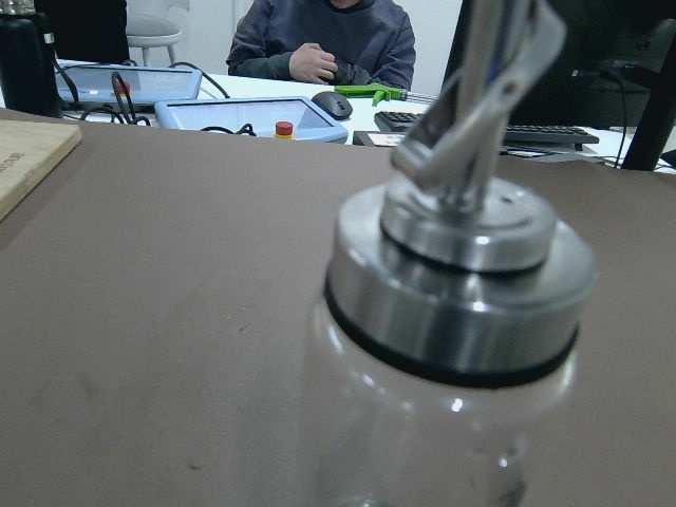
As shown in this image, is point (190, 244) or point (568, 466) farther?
point (190, 244)

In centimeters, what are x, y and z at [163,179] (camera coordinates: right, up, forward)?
(-16.9, 7.0, 46.8)

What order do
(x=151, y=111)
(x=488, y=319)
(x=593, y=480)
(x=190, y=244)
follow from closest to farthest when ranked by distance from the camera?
1. (x=488, y=319)
2. (x=593, y=480)
3. (x=190, y=244)
4. (x=151, y=111)

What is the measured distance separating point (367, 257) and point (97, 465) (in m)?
0.200

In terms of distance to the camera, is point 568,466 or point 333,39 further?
point 333,39

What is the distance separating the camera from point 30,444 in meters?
0.224

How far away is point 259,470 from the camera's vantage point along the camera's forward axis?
226 mm

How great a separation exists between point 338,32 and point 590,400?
4.275 ft

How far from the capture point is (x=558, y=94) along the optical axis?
2.098 ft

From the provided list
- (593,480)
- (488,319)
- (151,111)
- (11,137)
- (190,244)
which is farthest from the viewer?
(151,111)

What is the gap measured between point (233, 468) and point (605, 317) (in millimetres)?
281

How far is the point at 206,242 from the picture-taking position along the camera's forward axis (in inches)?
15.05

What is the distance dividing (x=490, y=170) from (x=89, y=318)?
0.928ft

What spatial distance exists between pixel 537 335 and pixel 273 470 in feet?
0.589

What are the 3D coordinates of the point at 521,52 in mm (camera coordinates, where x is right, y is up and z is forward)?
(28, 30, 74)

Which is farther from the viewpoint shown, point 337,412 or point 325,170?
point 325,170

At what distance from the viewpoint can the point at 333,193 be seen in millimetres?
479

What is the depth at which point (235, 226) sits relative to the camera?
16.03 inches

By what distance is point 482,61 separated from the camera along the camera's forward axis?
76 millimetres

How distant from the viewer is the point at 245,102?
0.930m

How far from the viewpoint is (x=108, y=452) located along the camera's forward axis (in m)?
0.225

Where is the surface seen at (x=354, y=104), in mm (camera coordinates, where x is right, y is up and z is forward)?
(34, 338, 1115)

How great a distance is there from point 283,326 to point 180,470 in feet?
0.359
